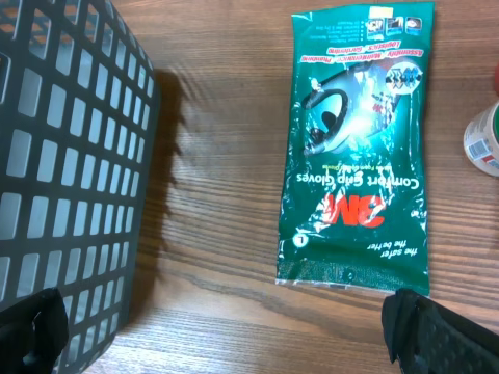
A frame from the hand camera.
**Question:** Suppose a toy car drives from the packet located at (355, 204) straight to the photo's right side. Does it have to cross the middle of the photo?
a. no b. yes
**Answer:** a

**Question:** Should someone push the packet located at (355, 204) leftward, as the camera sees it, to bring it within the gripper's reach?
a. yes b. no
**Answer:** a

**Question:** If this picture were projected onto a translucent screen, which side would the grey basket located at (33, 99) be on for someone watching from behind it: left or right?
a. right b. left
**Answer:** a

